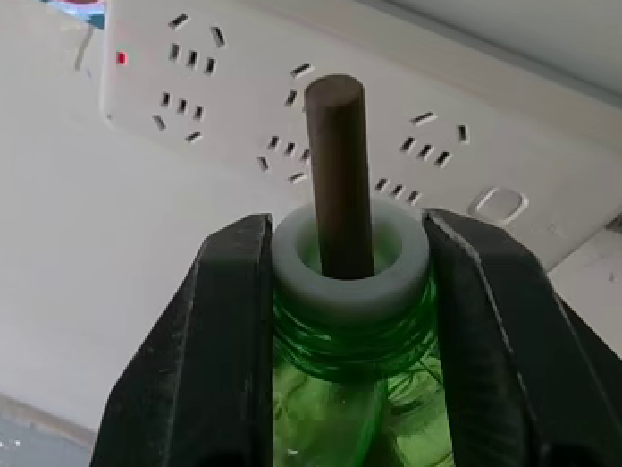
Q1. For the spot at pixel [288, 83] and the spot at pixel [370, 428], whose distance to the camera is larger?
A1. The spot at pixel [288, 83]

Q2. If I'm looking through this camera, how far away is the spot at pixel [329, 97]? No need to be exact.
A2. About 8cm

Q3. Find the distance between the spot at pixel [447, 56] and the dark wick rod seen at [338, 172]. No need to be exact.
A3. About 14cm

